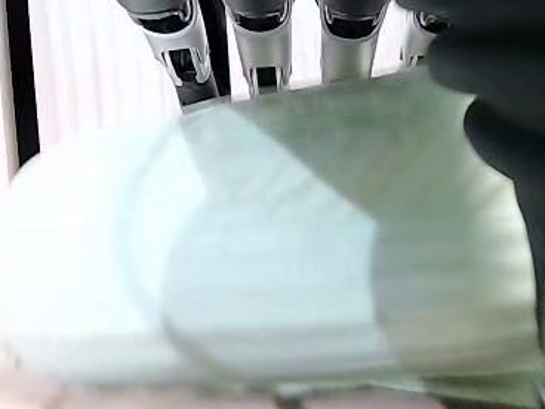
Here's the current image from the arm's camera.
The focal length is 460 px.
The camera is separated from the surface at (243,223) by 12.6 centimetres.
Subtracting the depth of the surface at (396,108) from that of the surface at (136,381) gives 3.2 centimetres.
Along the camera's viewing axis, the surface at (425,141) is 10.0 centimetres out.
The vector from the surface at (249,183) to the surface at (102,405) has a length of 7.3 centimetres.
Relative to the camera, the surface at (498,150) sits at a depth of 6.5 centimetres.
The camera depth at the surface at (249,183) is 11.8 centimetres.
Between the surface at (136,381) and the surface at (243,223), the distance is 5.7 centimetres.
As the crow flies, the surface at (498,150) to the surface at (425,141) is 3.5 centimetres.
